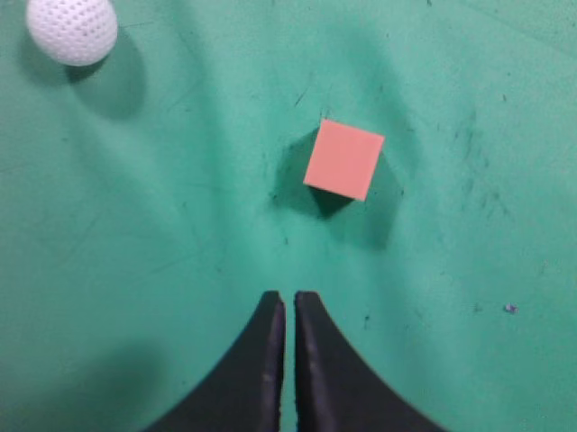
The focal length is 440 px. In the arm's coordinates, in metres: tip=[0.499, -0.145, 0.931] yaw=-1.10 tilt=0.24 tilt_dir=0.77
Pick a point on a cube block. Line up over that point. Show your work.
Cube block: pixel (343, 159)
Where the gripper would land: (298, 202)
Error right in the picture: about 0.022 m
Error up in the picture: about 0.027 m
Picture right, in the arm's axes = (cos(yaw), sin(yaw)) = (cos(-1.10), sin(-1.10)) = (0.454, -0.891)
Picture up, in the arm's axes = (-sin(yaw), cos(yaw)) = (0.891, 0.454)
Move = error right * picture right + error up * picture up = 0.022 * (0.454, -0.891) + 0.027 * (0.891, 0.454) = (0.034, -0.007) m
New position = tip + move = (0.499, -0.145) + (0.034, -0.007) = (0.533, -0.152) m
Length of the move = sqrt(0.034^2 + (-0.007)^2) = 0.035 m
Lined up before moving (within 0.02 m)? 0.035 >= 0.02, so no
